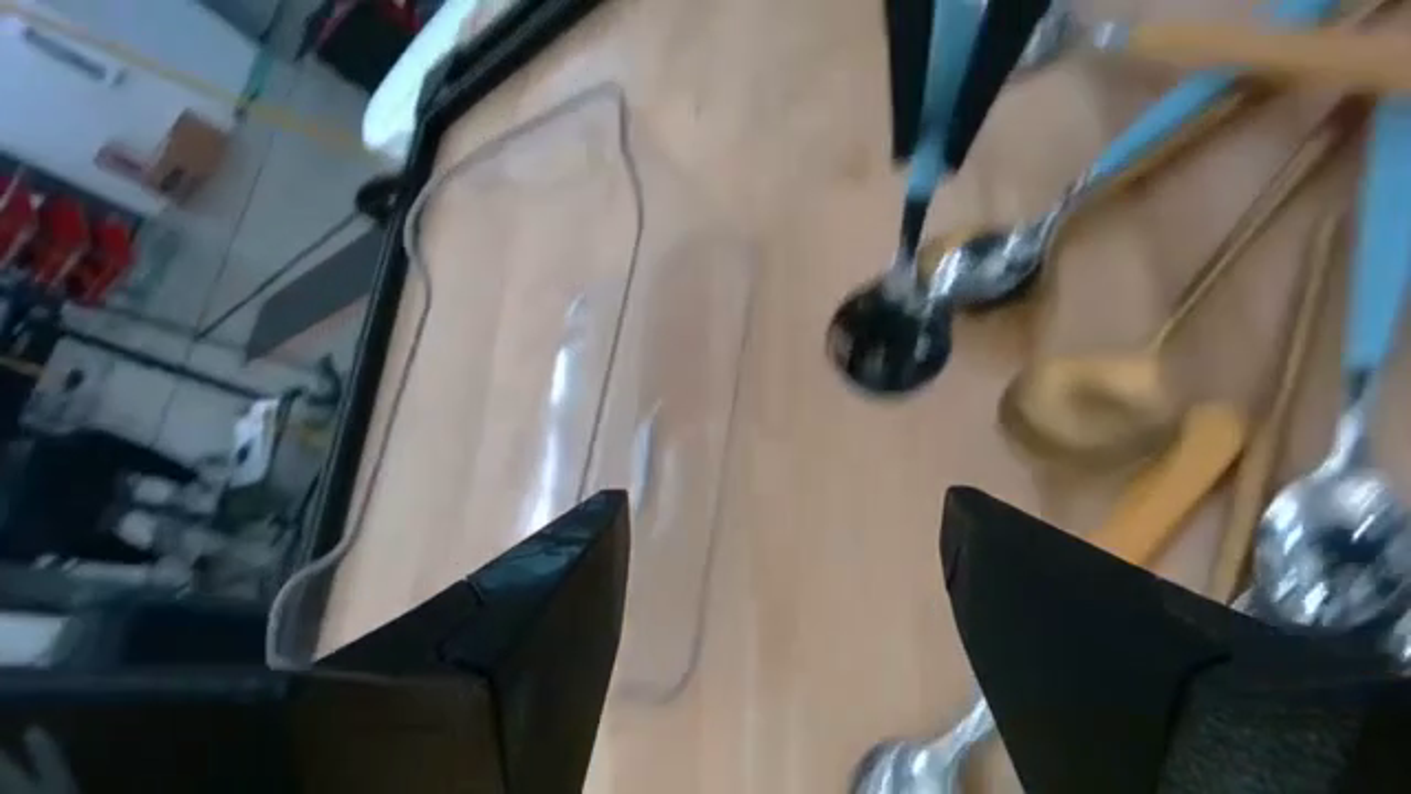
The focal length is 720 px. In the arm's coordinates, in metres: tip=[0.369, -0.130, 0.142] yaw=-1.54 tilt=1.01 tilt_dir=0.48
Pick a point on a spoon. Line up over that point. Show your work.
Spoon: at (1090, 406)
Where the gripper would land: (1027, 665)
Gap right in the image ≈ 0.037 m
Gap up in the image ≈ 0.067 m
Image right, in the arm's axes = (cos(yaw), sin(yaw)) = (cos(-1.54), sin(-1.54)) = (0.031, -1.000)
Image up, in the arm's axes = (-sin(yaw), cos(yaw)) = (1.000, 0.031)
Move = gap right × image right + gap up × image up = 0.037 × (0.031, -1.000) + 0.067 × (1.000, 0.031) = (0.068, -0.035) m
Goal = tip + move = (0.369, -0.130) + (0.068, -0.035) = (0.437, -0.165) m
Distance to move = √(0.068² + (-0.035)²) = 0.076 m
Lined up before moving (within 0.02 m)? 0.076 ≥ 0.02, so no
